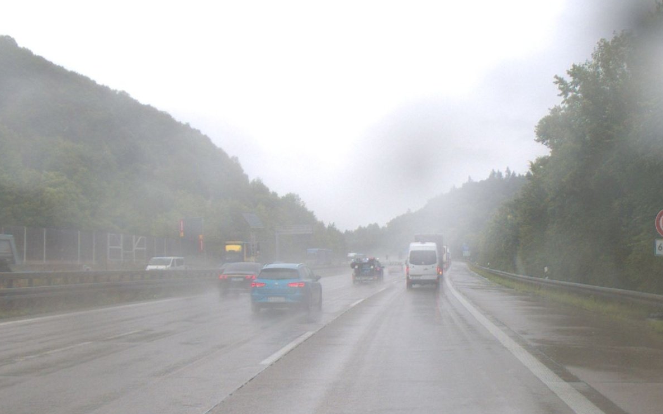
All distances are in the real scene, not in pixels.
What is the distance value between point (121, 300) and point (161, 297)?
3.99 metres

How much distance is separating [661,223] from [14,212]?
660 inches

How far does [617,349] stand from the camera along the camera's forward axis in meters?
22.4

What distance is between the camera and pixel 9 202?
24587mm

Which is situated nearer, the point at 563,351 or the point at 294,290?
the point at 563,351

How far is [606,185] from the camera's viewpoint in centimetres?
2273

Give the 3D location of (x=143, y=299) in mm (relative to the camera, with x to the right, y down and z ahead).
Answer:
(-7181, 3407, 35400)

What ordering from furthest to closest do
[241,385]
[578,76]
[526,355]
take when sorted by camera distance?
1. [578,76]
2. [526,355]
3. [241,385]

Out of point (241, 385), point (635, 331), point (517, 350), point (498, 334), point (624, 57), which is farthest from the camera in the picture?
point (624, 57)

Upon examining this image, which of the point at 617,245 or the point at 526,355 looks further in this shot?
the point at 617,245

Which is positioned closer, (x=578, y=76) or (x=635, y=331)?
(x=635, y=331)

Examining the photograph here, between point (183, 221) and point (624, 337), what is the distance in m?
31.6

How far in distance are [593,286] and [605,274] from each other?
1.42 ft

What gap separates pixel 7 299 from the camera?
963 inches

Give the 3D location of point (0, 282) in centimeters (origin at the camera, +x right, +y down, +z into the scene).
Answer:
(-861, 191, 2443)

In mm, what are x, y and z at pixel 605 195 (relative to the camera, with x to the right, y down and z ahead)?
(7034, -303, 22724)

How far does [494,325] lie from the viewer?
21.0 m

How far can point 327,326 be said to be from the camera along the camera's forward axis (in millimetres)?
20548

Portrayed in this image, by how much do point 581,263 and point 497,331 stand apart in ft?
15.7

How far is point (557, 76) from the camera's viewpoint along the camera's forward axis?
48577 mm

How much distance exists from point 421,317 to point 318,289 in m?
27.3

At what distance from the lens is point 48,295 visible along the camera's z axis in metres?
24.7

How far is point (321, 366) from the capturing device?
12937 mm
